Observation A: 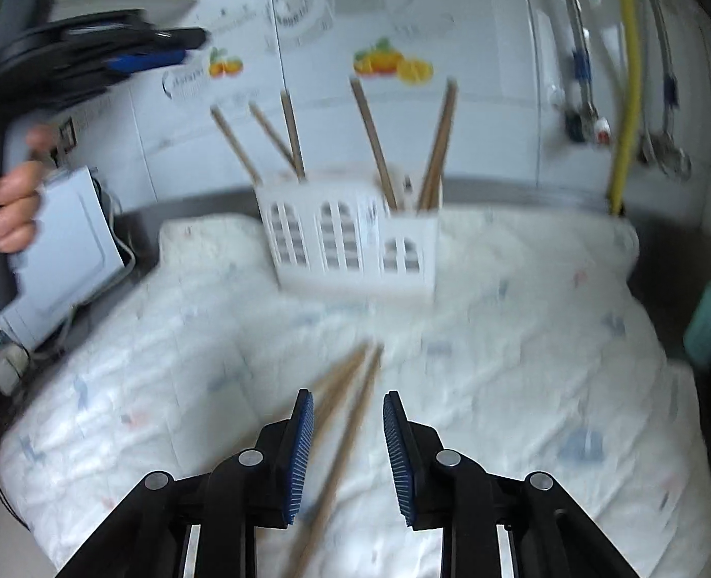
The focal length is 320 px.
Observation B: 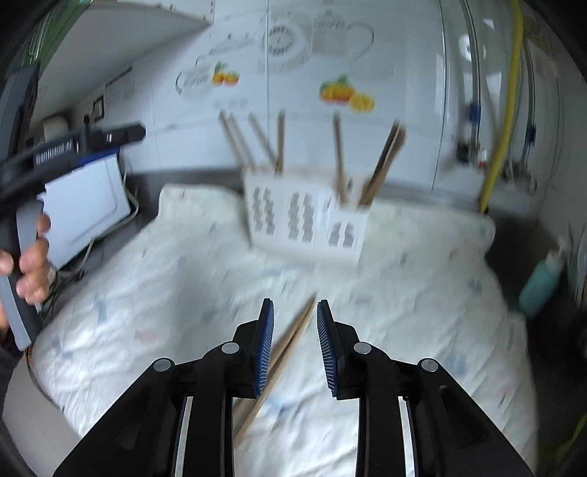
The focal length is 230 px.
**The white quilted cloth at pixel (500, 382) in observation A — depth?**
Roughly 24.0 centimetres.

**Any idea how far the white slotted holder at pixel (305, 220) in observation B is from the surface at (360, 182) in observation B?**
Roughly 10.7 centimetres in a straight line.

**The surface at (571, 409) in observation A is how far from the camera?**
Around 20.1 centimetres.

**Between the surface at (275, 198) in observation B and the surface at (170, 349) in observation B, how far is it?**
They're about 25.0 centimetres apart.

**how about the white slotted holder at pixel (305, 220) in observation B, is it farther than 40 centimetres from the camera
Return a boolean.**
false

